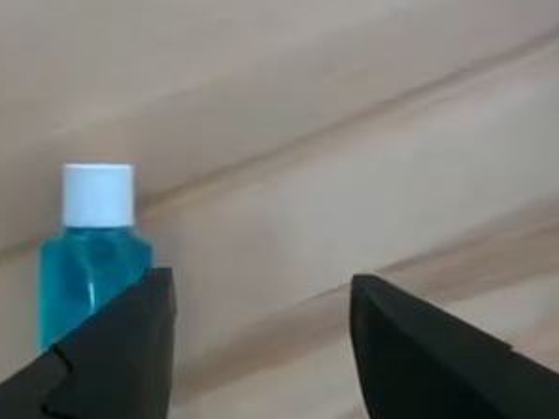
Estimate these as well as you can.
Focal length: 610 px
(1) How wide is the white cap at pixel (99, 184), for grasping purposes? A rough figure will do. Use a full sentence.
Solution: The white cap at pixel (99, 184) is roughly 2 centimeters across.
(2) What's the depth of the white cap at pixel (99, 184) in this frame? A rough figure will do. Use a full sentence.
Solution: The camera is separated from the white cap at pixel (99, 184) by 20 centimeters.
